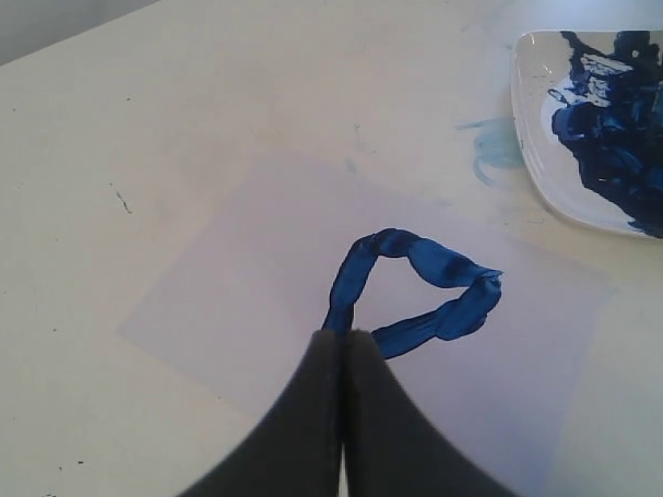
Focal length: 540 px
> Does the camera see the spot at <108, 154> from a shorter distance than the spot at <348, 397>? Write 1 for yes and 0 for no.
0
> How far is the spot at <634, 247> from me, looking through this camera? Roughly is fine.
40 cm
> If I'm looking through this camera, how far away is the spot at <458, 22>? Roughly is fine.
57 cm
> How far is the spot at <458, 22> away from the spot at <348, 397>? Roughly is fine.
57 cm
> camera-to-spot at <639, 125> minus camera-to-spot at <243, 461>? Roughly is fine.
39 cm
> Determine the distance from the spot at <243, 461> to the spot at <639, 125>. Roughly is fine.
49 cm
